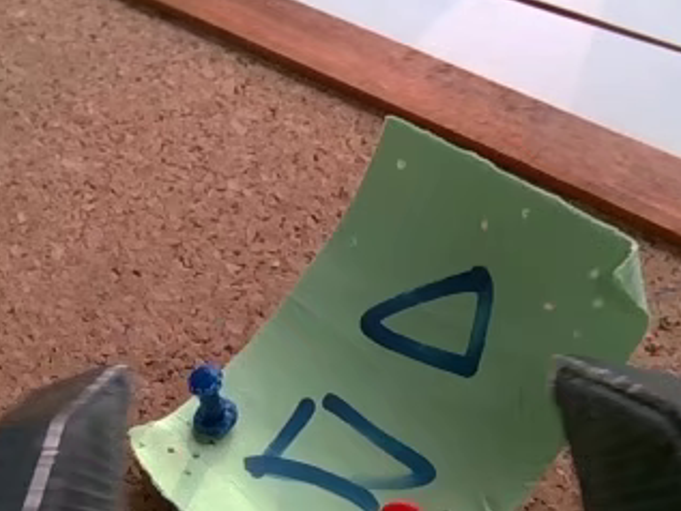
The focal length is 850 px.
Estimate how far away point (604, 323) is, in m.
0.13
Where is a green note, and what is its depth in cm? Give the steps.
Position in the image: (409, 385)
Opposite edges: (291, 294), (531, 490)
Apparent size = √((531 - 291)² + (490 - 294)²) = 310 px
True size ≈ 5.3 cm
Depth = focal length · true size / apparent size = 850 · 5.3 / 310 = 14.5 cm
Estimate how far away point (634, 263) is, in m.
0.12
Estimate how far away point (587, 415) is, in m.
0.09
